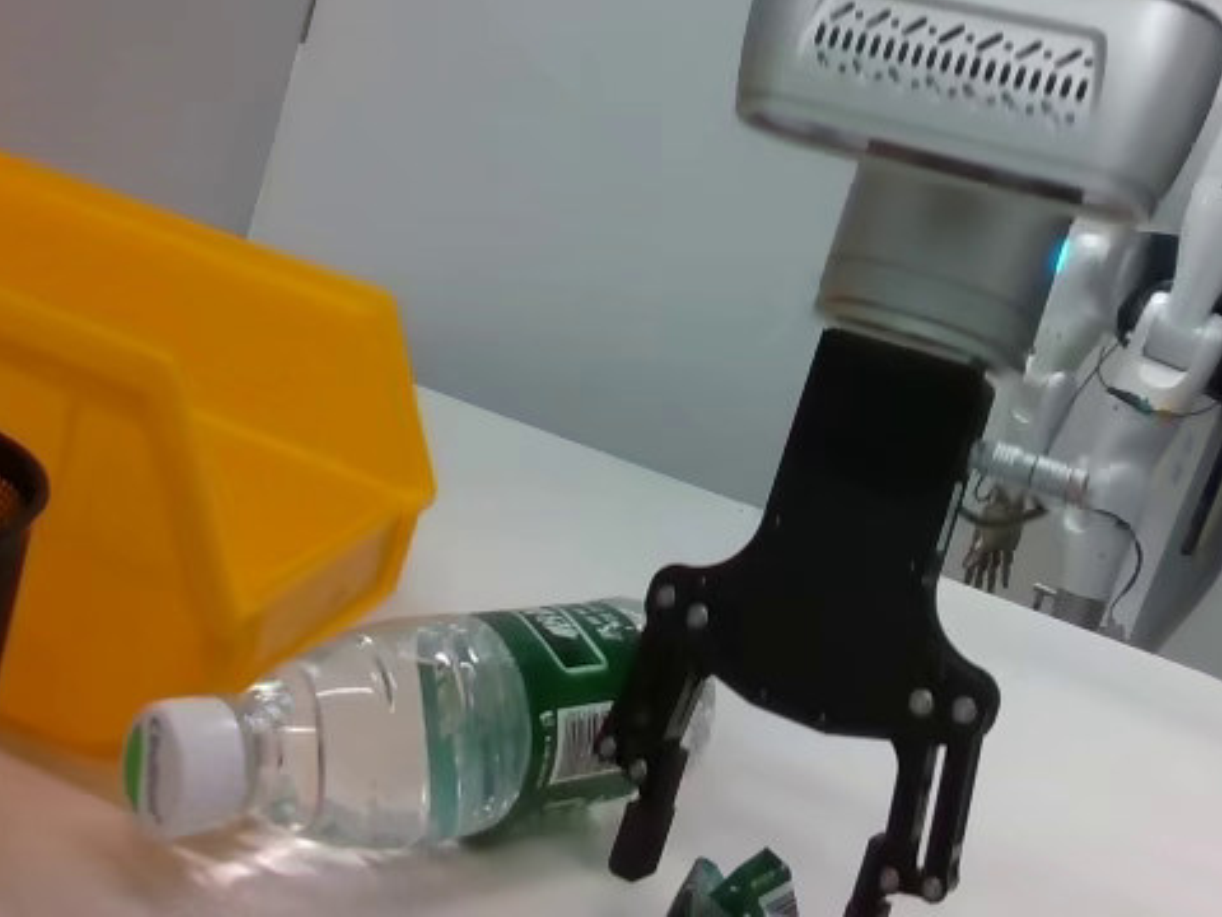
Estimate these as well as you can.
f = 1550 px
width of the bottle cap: 1.1in
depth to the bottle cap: 14.5in
